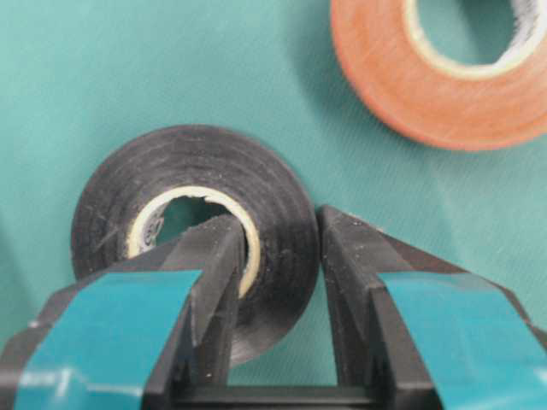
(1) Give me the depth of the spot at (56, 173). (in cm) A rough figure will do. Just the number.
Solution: 17
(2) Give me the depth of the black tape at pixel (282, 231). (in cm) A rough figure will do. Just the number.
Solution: 14
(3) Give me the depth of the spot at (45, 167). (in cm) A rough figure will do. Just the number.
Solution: 17
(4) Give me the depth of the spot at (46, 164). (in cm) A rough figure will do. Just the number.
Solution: 17
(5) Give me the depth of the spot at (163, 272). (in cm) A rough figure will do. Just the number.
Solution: 11
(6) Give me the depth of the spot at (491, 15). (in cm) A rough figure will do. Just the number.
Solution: 15
